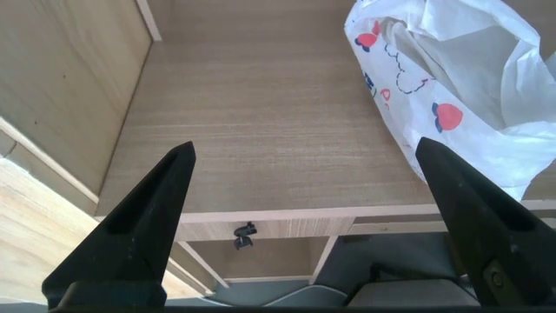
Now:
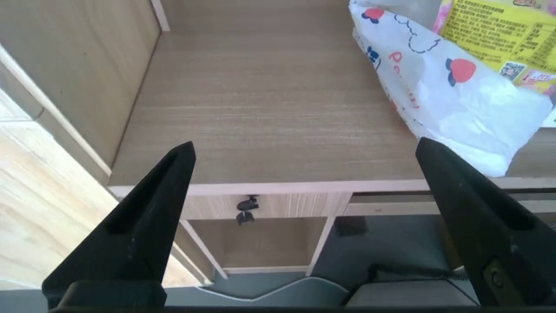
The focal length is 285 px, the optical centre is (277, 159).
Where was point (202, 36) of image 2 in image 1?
[196, 45]
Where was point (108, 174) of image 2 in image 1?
[95, 202]
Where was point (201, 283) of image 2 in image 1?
[202, 294]
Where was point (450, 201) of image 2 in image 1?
on the gripper
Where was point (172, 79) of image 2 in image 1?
[163, 94]
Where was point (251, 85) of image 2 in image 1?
[247, 100]
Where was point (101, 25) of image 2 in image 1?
[82, 43]
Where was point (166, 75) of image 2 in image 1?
[157, 90]
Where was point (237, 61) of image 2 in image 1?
[232, 73]
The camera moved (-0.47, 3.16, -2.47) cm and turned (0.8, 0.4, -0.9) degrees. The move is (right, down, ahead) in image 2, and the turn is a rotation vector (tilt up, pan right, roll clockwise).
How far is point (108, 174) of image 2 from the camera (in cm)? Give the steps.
In image 1: (95, 202)
Lens distortion: small
Without the rotation = (95, 202) rotated by (-0.8, -0.4, 0.9) degrees = (91, 203)
Disparity in y = 203 − 174 = 29 px
Pixels from centre = 203 − 159 = 44 px
Depth = (focal length × move down − pixels from centre × move ahead) ÷ disparity = (285 × 3.16 − 44 × (-2.47)) ÷ 29 = (900.6 − (-108.68)) ÷ 29 = 1009.28 ÷ 29 = 34.8 cm
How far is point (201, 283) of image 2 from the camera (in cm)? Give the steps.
In image 1: (202, 294)
Lens distortion: small
Without the rotation = (202, 294) rotated by (-0.8, -0.4, 0.9) degrees = (197, 298)
Disparity in y = 298 − 283 = 15 px
Pixels from centre = 298 − 159 = 139 px
Depth = (focal length × move down − pixels from centre × move ahead) ÷ disparity = (285 × 3.16 − 139 × (-2.47)) ÷ 15 = (900.6 − (-343.33)) ÷ 15 = 1243.93 ÷ 15 = 82.9 cm
